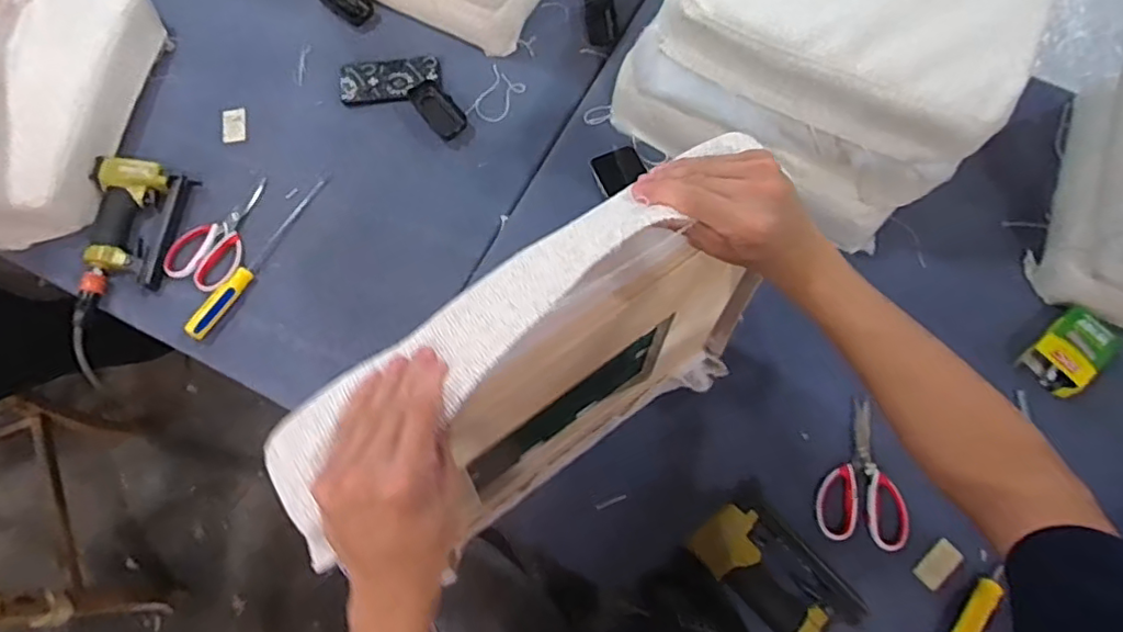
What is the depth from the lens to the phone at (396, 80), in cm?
102.5
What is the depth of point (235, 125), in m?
0.987
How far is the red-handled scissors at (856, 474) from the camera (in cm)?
78.9
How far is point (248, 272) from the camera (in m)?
0.878
